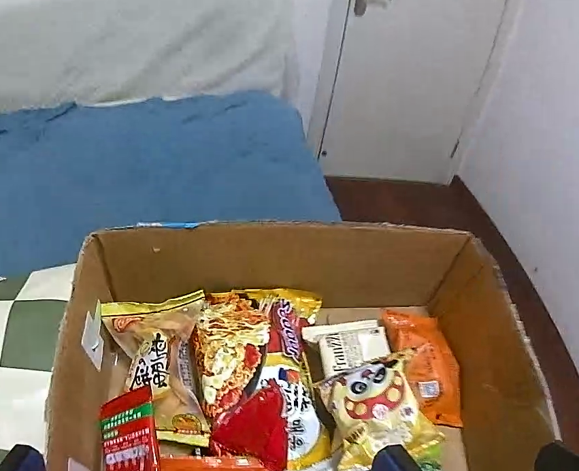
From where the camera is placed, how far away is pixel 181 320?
0.30 m

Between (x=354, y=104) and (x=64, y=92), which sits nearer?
(x=64, y=92)

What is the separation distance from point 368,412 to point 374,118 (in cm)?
176.8

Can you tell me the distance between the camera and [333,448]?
293 millimetres

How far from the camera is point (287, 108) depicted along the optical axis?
149.4cm

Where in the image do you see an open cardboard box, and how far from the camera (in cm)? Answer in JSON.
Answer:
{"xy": [503, 370], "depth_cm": 30.3}

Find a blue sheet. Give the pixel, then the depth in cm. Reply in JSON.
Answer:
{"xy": [101, 180], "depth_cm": 104.3}

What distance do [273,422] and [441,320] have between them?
8.78 inches

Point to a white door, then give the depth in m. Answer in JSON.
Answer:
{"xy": [428, 16], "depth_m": 1.538}

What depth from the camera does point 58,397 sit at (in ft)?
0.68

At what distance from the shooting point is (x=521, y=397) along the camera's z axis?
0.28m

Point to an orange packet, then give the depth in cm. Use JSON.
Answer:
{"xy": [428, 363], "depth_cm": 33.5}

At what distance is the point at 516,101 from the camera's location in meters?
1.69

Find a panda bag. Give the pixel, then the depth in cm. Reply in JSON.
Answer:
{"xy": [377, 404], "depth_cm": 27.7}

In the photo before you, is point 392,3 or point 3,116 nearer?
point 3,116

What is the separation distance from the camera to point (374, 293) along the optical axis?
393mm

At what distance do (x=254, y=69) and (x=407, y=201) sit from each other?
981 millimetres

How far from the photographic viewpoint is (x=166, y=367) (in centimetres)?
26.9

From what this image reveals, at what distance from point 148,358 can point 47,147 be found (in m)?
1.13

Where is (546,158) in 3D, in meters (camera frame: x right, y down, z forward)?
(1.145, -0.399, 1.589)

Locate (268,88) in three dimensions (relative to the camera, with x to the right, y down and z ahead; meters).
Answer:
(-0.061, -0.582, 1.578)
